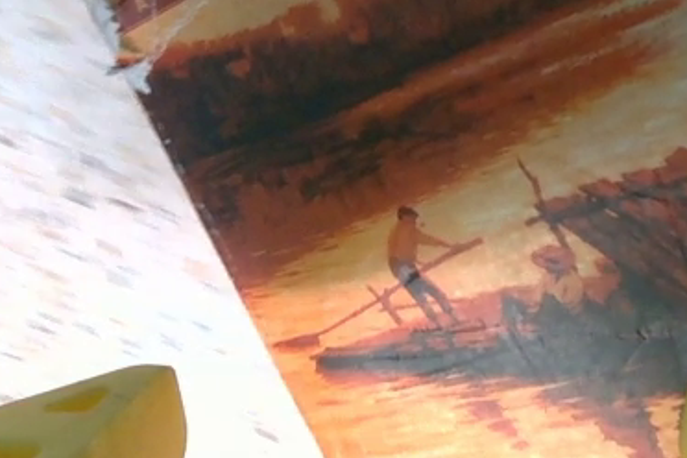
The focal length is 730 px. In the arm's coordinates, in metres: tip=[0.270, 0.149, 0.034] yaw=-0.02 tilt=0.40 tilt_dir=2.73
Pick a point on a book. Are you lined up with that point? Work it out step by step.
Book: at (575, 143)
Spot straight below the gripper: (456, 374)
Offset right in the picture ≈ 0.014 m
Offset up in the picture ≈ 0.034 m
Picture right, in the arm's axes = (cos(yaw), sin(yaw)) = (cos(-0.02), sin(-0.02)) = (1.000, -0.020)
Picture up, in the arm's axes = (-sin(yaw), cos(yaw)) = (0.020, 1.000)
Move = offset right × picture right + offset up × picture up = 0.014 × (1.000, -0.020) + 0.034 × (0.020, 1.000) = (0.015, 0.034) m
New position = tip + move = (0.270, 0.149) + (0.015, 0.034) = (0.285, 0.183) m
Length of the move = √(0.015² + 0.034²) = 0.037 m
Lined up (within 0.02 m)? 0.037 ≥ 0.02, so no
